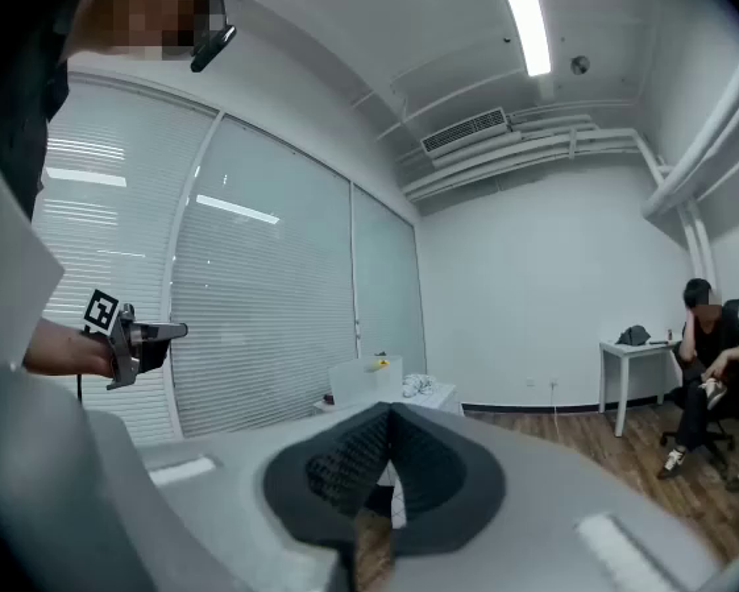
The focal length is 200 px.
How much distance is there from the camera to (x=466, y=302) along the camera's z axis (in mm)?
2175

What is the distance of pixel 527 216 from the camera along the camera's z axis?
1.843m

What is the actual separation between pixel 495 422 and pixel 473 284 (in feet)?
5.175

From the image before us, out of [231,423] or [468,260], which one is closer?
[231,423]

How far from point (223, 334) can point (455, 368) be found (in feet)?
7.390

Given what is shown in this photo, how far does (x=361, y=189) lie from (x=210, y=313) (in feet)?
5.164

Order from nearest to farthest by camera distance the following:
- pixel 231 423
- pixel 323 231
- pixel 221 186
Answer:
pixel 231 423 < pixel 221 186 < pixel 323 231

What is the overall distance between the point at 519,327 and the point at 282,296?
7.374 ft

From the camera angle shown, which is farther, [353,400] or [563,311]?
[563,311]

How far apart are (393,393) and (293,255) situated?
0.960m

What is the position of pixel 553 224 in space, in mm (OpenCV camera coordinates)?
(2061, -843, 1641)

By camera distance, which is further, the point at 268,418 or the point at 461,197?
the point at 461,197

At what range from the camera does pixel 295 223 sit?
1186 millimetres

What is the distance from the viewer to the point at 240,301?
0.883 metres

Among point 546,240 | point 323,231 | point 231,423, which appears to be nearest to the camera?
point 231,423

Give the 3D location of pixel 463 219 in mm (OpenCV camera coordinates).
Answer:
(1208, -1020, 2350)

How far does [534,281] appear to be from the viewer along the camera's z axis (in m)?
1.746

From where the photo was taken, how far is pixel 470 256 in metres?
2.221

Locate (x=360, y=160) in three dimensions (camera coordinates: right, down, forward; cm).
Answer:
(-11.5, -133.3, 176.0)

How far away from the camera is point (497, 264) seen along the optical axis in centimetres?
201.9

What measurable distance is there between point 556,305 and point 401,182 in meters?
2.380

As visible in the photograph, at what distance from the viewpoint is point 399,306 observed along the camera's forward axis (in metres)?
1.987

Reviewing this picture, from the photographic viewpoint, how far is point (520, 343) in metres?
1.753
